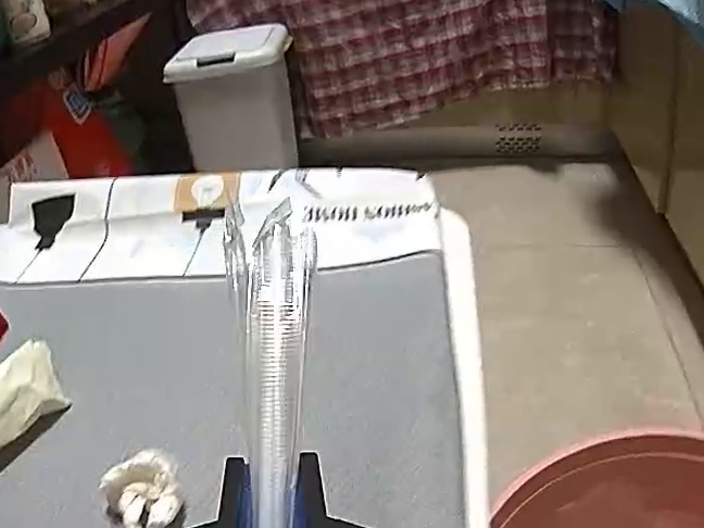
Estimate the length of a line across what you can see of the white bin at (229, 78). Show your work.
True size ≈ 18.9 cm
Edge pixels: (178, 104), (289, 95)
Size in the image = √((289 - 178)² + (104 - 95)²) = 111 px
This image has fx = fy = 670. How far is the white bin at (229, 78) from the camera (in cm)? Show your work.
Distance = focal length · true size / size in the image = 670 · 18.9 / 111 = 114.1 cm
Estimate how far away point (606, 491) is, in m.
0.375
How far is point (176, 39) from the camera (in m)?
1.219
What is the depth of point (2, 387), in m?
0.387
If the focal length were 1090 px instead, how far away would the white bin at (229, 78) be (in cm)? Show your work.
Distance = focal length · true size / size in the image = 1090 · 18.9 / 111 = 185.6 cm
